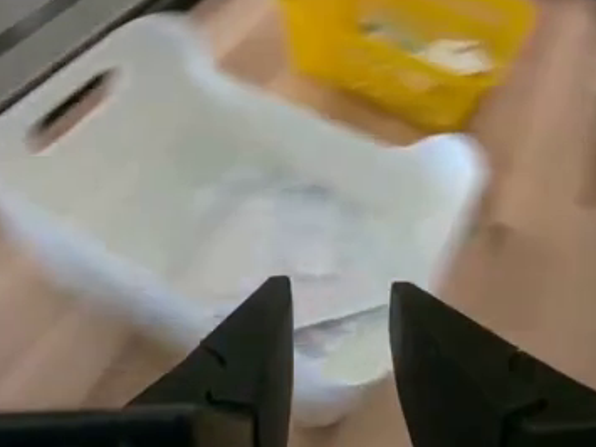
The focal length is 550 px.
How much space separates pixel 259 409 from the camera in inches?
2.49

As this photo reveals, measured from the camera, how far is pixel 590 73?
1.396ft

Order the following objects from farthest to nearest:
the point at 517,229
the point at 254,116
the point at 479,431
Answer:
the point at 517,229 > the point at 254,116 > the point at 479,431

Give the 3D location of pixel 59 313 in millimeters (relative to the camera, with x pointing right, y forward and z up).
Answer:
(-118, 268, -44)

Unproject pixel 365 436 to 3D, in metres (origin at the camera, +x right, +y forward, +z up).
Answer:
(0.030, 0.248, -0.096)

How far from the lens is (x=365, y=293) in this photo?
0.921 feet

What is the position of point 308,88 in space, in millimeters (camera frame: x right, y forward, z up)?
(7, 384, 96)

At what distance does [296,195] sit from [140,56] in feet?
0.37

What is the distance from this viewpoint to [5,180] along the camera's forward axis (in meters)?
0.24

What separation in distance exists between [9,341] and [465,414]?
0.25 meters

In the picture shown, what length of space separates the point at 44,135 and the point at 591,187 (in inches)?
13.03

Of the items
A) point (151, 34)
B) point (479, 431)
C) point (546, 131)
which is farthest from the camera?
point (546, 131)

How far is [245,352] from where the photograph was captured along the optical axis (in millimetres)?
74

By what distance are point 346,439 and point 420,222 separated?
0.12 m

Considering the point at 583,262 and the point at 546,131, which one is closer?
the point at 583,262

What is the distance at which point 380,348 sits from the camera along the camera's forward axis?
0.870 feet

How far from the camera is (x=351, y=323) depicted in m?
0.27

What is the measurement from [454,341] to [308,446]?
0.18 m

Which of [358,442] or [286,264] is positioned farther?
[286,264]

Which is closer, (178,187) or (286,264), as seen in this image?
(286,264)

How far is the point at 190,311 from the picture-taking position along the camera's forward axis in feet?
0.63

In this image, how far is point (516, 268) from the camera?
1.018 ft

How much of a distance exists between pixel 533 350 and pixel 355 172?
13.1 cm
